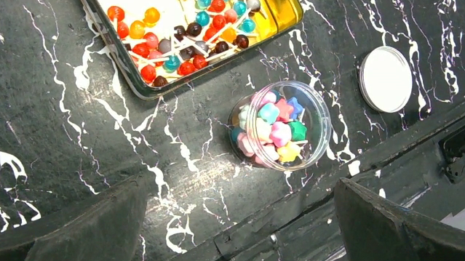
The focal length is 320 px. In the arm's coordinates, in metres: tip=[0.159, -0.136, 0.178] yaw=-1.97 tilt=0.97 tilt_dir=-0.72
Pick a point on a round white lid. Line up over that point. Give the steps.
Round white lid: pixel (386, 77)
Going straight down, the gripper lands at: (168, 168)
Gap right in the picture ≈ 0.279 m
Gap up in the picture ≈ 0.112 m
Picture right, in the arm's axes = (cos(yaw), sin(yaw)) = (cos(-1.97), sin(-1.97)) = (-0.389, -0.921)
Picture up, in the arm's axes = (-sin(yaw), cos(yaw)) = (0.921, -0.389)
Move = gap right × picture right + gap up × picture up = 0.279 × (-0.389, -0.921) + 0.112 × (0.921, -0.389) = (-0.005, -0.301) m
Goal = tip + move = (0.159, -0.136) + (-0.005, -0.301) = (0.154, -0.437) m
Distance to move = √((-0.005)² + (-0.301)²) = 0.301 m
Already lined up (within 0.02 m)? 0.301 ≥ 0.02, so no
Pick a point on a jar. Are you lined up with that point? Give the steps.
Jar: pixel (279, 118)
Going straight down, the gripper lands at: (168, 168)
Gap right in the picture ≈ 0.102 m
Gap up in the picture ≈ 0.047 m
Picture right, in the arm's axes = (cos(yaw), sin(yaw)) = (cos(-1.97), sin(-1.97)) = (-0.389, -0.921)
Picture up, in the arm's axes = (-sin(yaw), cos(yaw)) = (0.921, -0.389)
Move = gap right × picture right + gap up × picture up = 0.102 × (-0.389, -0.921) + 0.047 × (0.921, -0.389) = (0.004, -0.112) m
Goal = tip + move = (0.159, -0.136) + (0.004, -0.112) = (0.163, -0.248) m
Distance to move = √(0.004² + (-0.112)²) = 0.112 m
Lined up (within 0.02 m)? 0.112 ≥ 0.02, so no
